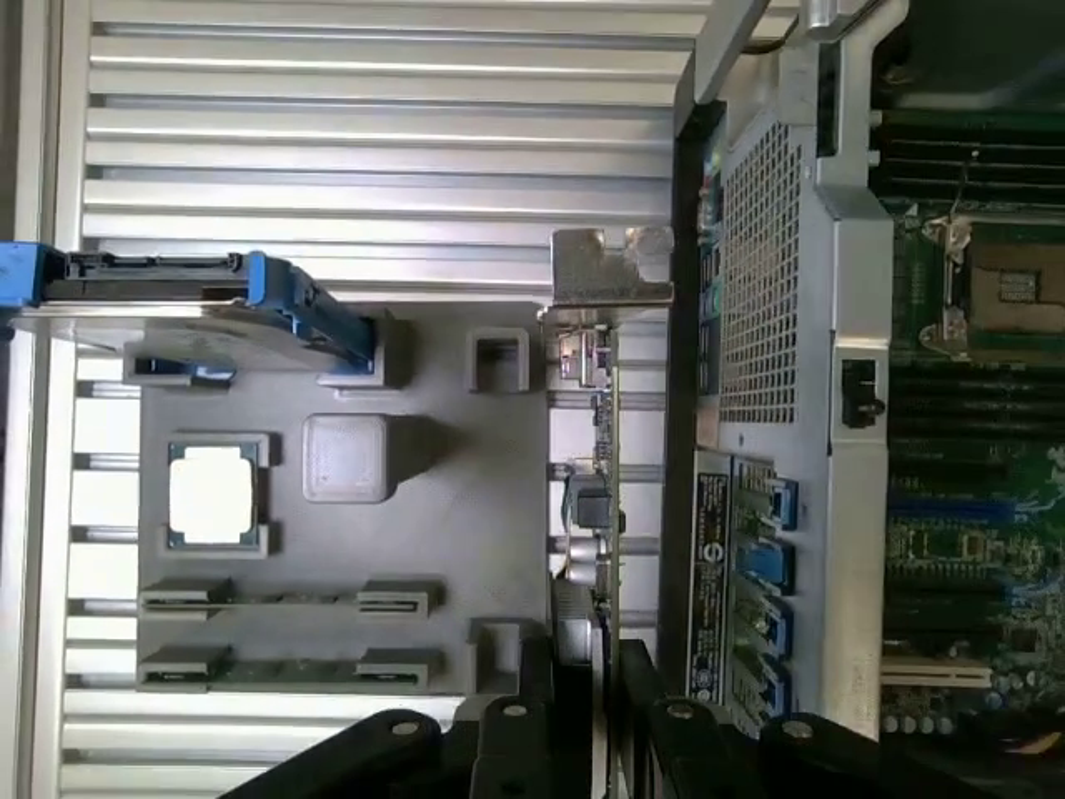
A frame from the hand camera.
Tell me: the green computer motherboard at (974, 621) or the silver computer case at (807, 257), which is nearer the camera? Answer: silver computer case
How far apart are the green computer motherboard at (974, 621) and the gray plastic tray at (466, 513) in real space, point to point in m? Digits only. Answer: 0.269
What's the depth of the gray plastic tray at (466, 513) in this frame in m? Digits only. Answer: 0.353
